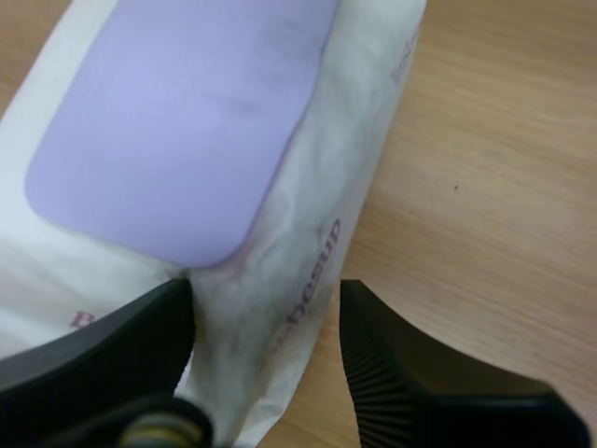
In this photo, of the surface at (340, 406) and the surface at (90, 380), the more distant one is the surface at (340, 406).
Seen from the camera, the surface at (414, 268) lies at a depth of 187 mm.
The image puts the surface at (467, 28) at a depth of 240 mm.
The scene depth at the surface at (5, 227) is 111 mm.
